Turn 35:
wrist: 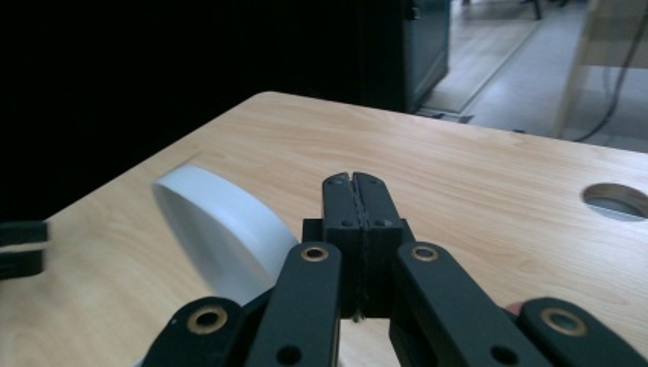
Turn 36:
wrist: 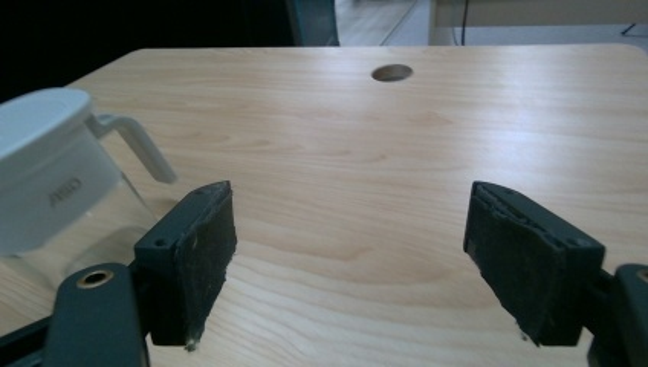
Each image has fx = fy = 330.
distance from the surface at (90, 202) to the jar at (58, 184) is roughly two centimetres
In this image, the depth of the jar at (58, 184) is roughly seventeen centimetres.
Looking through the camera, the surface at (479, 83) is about thirty-five centimetres away.
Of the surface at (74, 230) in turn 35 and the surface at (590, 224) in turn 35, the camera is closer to the surface at (590, 224) in turn 35.
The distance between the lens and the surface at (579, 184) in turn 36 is twenty-three centimetres.
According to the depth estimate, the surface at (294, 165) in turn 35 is forty-two centimetres from the camera.
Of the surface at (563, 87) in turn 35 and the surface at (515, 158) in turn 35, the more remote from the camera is the surface at (563, 87) in turn 35.
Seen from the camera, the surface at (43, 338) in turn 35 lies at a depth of twenty-eight centimetres.
